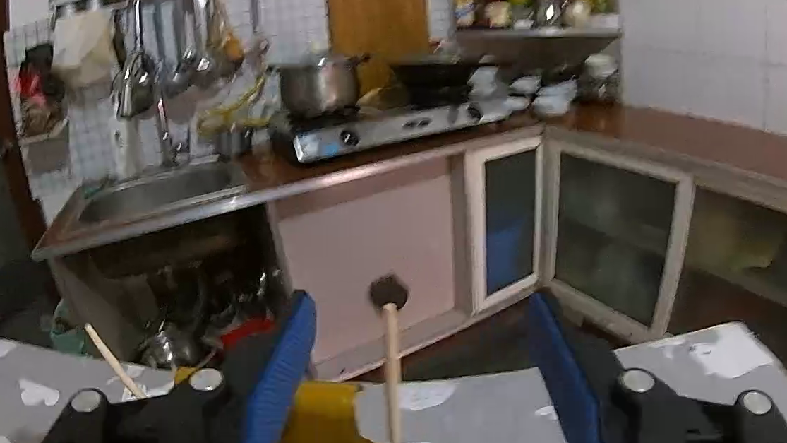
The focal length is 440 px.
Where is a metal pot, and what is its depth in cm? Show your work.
Position in the image: (320, 85)
Endpoints: (280, 91), (357, 80)
Size in pixels = sqrt((357 - 280)^2 + (91 - 80)^2) = 78 px
Actual size ≈ 22.9 cm
Depth = focal length * actual size / size in pixels = 440 * 22.9 / 78 = 129.2 cm
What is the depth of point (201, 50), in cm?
127.6
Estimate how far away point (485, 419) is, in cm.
33.5
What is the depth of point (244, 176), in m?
1.098
